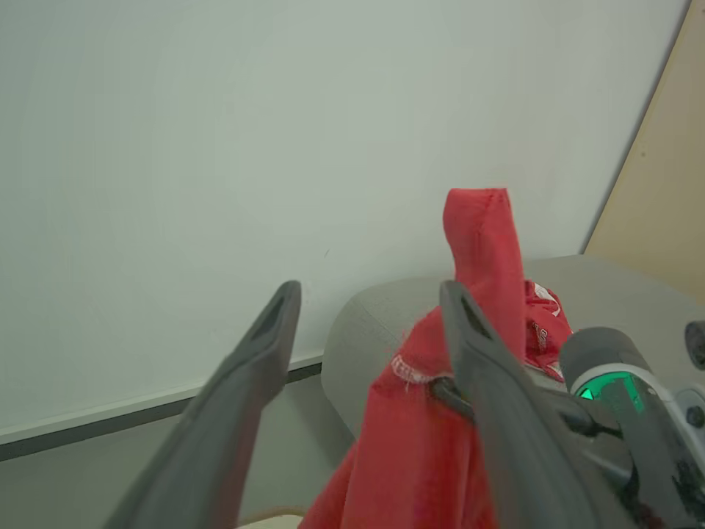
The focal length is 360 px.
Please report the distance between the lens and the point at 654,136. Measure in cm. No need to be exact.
112 cm
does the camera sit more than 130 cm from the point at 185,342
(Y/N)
N
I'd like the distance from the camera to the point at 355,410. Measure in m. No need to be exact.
0.61 m
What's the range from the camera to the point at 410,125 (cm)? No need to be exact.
78 cm
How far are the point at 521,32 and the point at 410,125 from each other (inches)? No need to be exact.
14 in
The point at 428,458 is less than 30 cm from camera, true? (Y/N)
Y
